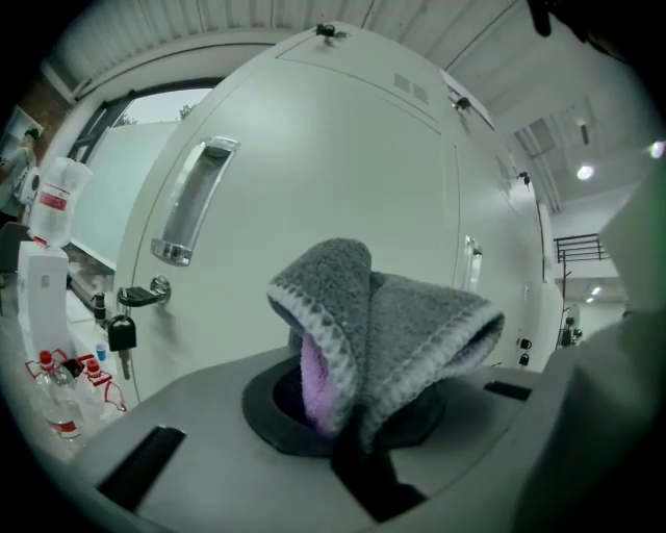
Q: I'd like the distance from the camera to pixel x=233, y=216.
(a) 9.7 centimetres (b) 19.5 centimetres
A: a
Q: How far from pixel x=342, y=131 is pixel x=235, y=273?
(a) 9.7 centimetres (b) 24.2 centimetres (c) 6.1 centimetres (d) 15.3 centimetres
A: d
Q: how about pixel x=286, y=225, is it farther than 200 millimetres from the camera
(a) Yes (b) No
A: b
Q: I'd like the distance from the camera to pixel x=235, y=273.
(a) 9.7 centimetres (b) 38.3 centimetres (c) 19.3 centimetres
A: a
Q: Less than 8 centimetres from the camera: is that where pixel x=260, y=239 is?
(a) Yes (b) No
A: b
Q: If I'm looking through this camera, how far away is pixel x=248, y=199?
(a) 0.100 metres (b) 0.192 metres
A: a
